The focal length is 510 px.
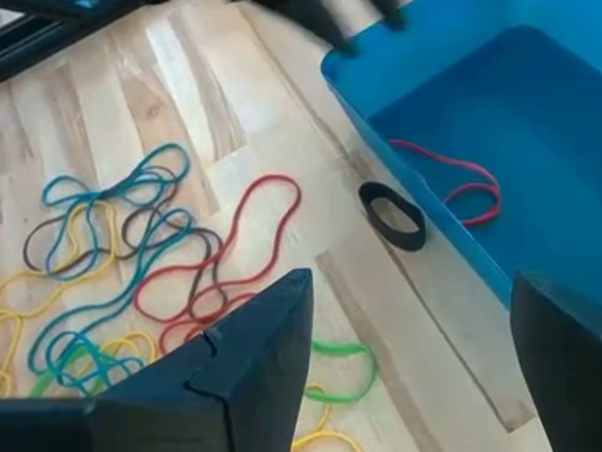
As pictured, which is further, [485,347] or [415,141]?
[415,141]

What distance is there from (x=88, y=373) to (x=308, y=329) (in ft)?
1.004

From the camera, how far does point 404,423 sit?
0.275 m

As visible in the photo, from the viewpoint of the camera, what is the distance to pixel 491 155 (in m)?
0.337

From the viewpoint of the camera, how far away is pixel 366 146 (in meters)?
0.381

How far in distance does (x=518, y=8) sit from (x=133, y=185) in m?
0.343

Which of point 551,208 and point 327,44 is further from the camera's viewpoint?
point 551,208

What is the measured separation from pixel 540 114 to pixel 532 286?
29.0 centimetres

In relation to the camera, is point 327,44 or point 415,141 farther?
point 415,141

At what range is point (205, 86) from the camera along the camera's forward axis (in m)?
0.482

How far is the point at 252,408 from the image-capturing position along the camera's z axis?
0.226 feet

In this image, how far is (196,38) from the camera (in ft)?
1.735

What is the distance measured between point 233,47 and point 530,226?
0.333 m

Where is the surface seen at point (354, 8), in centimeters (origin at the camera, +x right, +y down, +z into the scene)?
(5.0, -20.4, 47.0)

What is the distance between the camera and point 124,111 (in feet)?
1.648

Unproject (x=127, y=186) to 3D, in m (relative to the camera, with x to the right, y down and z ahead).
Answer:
(-0.142, -0.033, 0.447)

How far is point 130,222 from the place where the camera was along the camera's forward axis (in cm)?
42.4

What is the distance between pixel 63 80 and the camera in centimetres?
56.8

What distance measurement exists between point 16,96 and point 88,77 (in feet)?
0.288

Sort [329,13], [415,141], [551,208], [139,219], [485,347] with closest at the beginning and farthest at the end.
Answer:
1. [329,13]
2. [485,347]
3. [551,208]
4. [415,141]
5. [139,219]

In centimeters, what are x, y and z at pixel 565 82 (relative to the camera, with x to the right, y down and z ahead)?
(19.2, -10.5, 34.5)

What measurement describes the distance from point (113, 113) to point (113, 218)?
12.8cm

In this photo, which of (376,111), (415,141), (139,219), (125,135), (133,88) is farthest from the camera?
(133,88)
